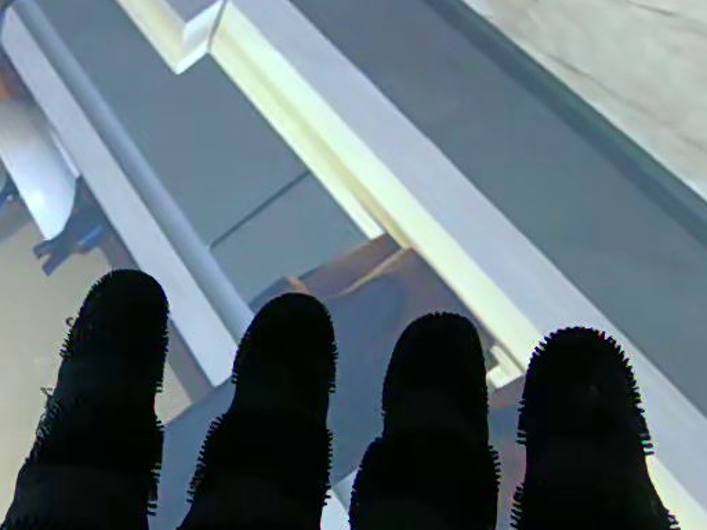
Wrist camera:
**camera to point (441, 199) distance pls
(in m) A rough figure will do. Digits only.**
0.48

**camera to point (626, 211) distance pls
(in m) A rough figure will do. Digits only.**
0.46

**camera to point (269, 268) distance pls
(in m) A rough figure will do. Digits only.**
0.48

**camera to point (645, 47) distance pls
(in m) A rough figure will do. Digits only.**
0.37

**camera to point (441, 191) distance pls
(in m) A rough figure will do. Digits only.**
0.48

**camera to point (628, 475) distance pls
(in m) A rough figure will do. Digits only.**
0.11

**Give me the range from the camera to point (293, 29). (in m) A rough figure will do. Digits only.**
0.54

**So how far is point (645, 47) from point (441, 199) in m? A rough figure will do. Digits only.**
0.15

